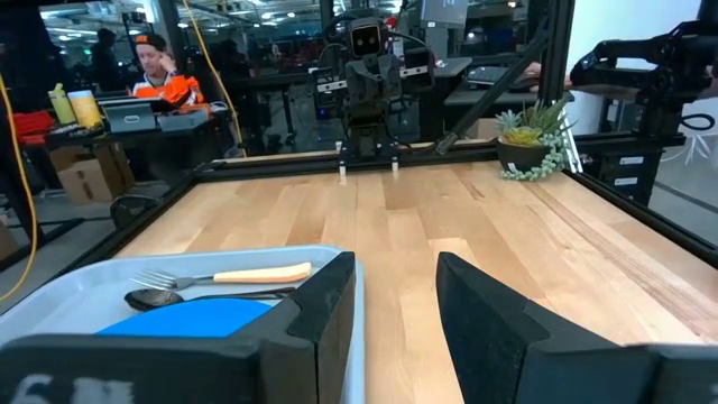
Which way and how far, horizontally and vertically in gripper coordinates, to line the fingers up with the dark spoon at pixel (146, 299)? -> The alignment correction needed for the dark spoon at pixel (146, 299) in the tool frame is 9.3 in to the left and 6.5 in down.
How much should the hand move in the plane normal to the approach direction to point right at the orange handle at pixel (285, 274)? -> Shift 3.8 in to the left and 6.2 in down.
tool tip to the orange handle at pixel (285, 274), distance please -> I estimate 12.6 in.
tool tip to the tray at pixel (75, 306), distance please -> I estimate 17.5 in.
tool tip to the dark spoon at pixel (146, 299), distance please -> I estimate 14.4 in.
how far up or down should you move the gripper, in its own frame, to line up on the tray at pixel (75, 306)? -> For the arm to point straight at the tray at pixel (75, 306), its up/down shift in gripper coordinates is 7.3 in down.
